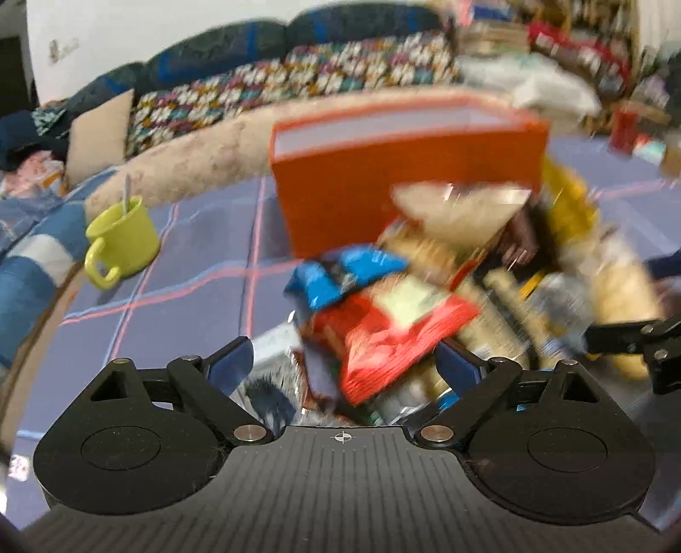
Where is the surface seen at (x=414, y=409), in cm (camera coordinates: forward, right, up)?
(15.7, 3.6, -7.7)

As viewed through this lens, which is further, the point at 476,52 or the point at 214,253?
the point at 476,52

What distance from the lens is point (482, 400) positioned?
0.072 metres

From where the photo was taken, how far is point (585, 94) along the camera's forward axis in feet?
2.768

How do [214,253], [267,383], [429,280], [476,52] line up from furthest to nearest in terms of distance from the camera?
[476,52], [214,253], [429,280], [267,383]

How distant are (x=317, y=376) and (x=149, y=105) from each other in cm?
143.3

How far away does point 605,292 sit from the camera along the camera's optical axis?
15.7 centimetres

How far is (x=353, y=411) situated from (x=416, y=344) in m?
0.054

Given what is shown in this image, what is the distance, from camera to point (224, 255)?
32.9cm

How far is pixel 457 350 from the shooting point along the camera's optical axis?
121 mm

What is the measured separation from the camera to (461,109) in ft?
1.301

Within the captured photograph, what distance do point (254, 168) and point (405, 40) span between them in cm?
102.6

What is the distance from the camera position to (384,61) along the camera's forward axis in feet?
3.774

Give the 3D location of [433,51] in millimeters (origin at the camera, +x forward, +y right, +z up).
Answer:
(1149, 386, 962)

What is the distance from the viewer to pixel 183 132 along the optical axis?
103.3 cm

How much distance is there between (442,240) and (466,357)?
123 mm

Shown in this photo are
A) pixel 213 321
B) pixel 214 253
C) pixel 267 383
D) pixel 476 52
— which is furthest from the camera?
pixel 476 52

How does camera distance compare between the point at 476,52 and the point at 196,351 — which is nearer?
the point at 196,351

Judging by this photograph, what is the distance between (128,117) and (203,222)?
119.5 cm

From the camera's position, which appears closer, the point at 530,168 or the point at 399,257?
the point at 399,257

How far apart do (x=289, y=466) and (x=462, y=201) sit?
198 mm

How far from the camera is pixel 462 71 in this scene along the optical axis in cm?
116.9

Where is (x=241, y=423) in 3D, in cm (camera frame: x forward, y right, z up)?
(6.3, -2.4, -3.6)
